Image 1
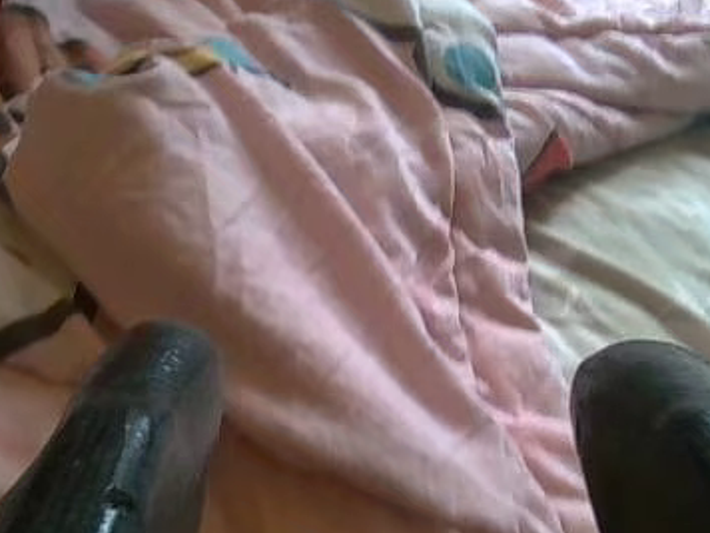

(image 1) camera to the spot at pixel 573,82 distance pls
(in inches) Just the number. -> 18.8
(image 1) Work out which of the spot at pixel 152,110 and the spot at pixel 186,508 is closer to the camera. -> spot at pixel 186,508
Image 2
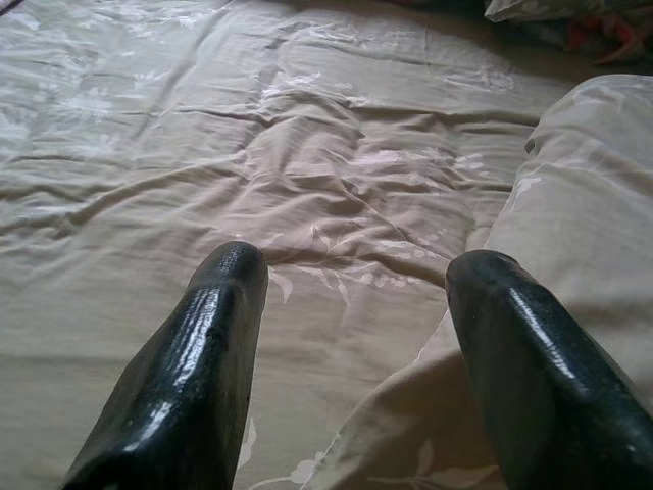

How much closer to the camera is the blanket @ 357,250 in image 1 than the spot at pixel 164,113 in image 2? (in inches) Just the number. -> 10.6
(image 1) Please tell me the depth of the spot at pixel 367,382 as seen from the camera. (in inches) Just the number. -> 10.4
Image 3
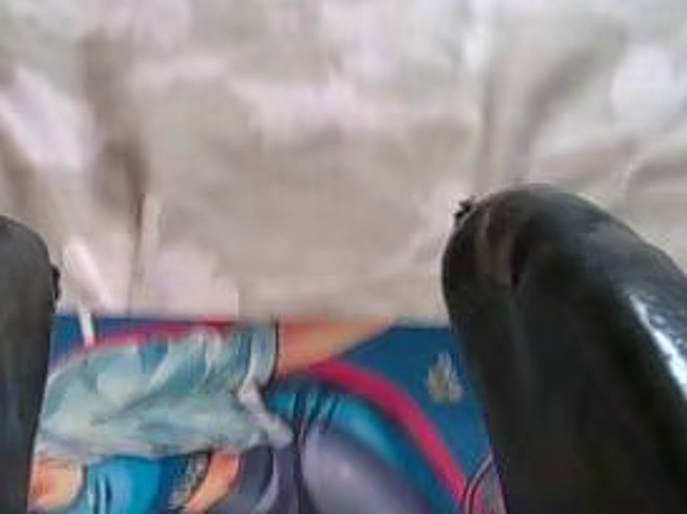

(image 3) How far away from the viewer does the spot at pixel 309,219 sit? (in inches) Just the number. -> 12.2
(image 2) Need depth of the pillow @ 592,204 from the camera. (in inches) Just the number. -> 14.2
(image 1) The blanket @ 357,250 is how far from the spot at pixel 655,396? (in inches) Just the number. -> 8.7
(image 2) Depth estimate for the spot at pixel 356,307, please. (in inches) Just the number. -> 15.2
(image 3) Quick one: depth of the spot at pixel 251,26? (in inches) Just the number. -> 14.8
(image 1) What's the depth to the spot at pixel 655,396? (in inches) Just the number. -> 3.3
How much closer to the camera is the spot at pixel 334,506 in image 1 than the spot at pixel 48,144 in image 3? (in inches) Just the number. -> 3.6
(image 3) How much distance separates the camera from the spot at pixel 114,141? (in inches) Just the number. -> 13.3
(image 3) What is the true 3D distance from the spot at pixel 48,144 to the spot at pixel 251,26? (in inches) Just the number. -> 3.5
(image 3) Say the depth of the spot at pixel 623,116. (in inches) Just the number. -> 13.3
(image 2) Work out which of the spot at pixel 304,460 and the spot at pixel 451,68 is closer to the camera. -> spot at pixel 304,460
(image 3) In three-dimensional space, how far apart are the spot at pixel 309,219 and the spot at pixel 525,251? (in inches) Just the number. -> 8.9
